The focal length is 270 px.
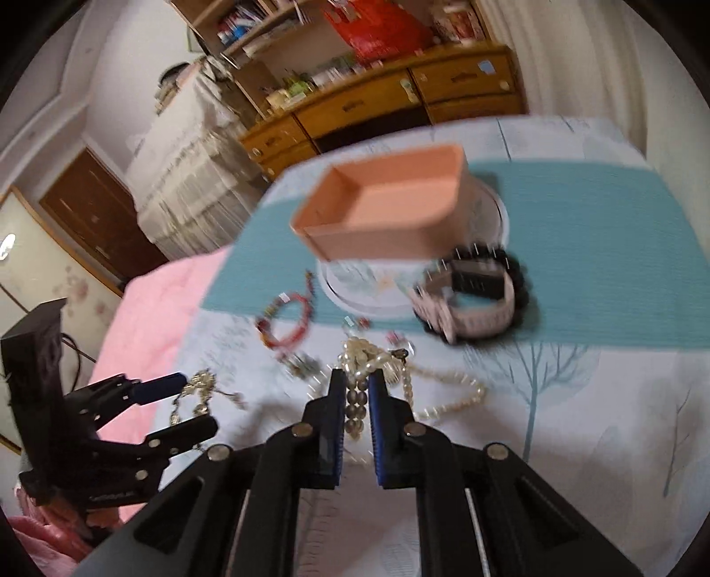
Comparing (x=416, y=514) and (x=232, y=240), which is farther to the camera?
(x=232, y=240)

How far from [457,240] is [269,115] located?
51.01 inches

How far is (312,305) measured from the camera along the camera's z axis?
26.6 centimetres

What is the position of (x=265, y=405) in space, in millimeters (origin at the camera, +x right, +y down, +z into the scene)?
(-82, 91, 226)

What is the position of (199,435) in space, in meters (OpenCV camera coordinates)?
(-0.103, 0.085, 0.143)

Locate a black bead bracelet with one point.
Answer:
(520,289)

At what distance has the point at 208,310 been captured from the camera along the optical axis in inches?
14.63

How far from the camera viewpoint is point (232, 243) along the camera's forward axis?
1567mm

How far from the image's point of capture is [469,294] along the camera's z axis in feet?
0.63

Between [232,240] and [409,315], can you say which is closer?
[409,315]

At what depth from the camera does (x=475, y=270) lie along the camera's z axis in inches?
6.91

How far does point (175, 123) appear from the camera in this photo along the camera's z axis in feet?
3.35

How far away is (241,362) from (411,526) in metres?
0.23

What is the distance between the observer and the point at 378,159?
11.31 inches

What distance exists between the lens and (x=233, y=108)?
100.2 cm

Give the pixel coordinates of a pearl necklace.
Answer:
(360,377)

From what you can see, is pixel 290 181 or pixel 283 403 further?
pixel 290 181

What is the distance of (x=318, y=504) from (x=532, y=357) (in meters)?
0.18

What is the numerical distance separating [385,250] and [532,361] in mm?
153
